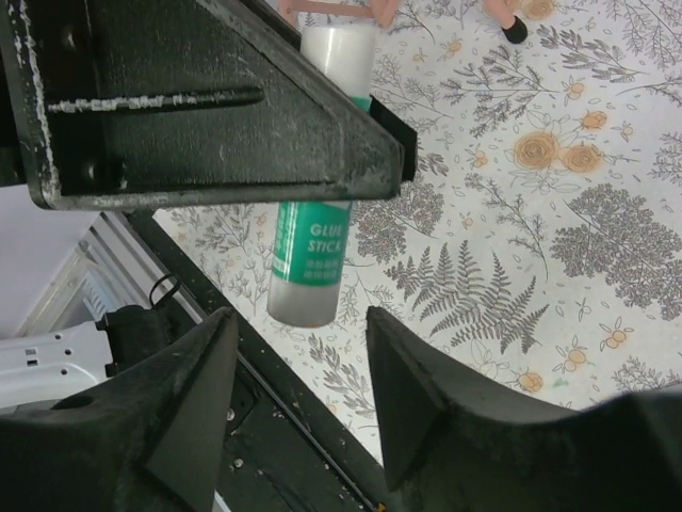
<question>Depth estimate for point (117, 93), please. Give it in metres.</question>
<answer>Roughly 0.108 m from the viewpoint.</answer>
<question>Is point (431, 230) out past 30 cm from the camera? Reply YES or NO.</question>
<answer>YES</answer>
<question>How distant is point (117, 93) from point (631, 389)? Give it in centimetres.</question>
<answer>The distance is about 43.4 cm.</answer>
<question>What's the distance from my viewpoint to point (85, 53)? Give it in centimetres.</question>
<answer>10.5 cm or so.</answer>
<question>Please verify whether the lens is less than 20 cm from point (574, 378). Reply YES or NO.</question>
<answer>NO</answer>
